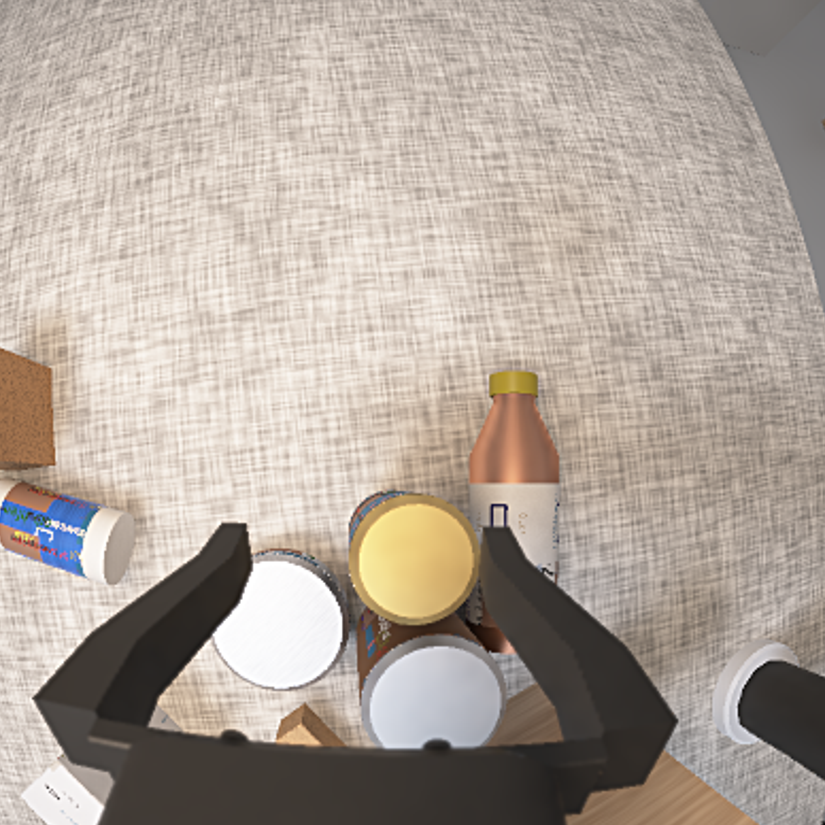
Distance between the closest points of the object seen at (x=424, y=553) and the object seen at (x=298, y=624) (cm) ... 1.7 cm
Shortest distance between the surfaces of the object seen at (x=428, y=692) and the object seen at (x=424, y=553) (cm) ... 0.9 cm
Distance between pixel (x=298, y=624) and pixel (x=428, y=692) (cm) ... 10.8 cm
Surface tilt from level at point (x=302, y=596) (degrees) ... 0 deg
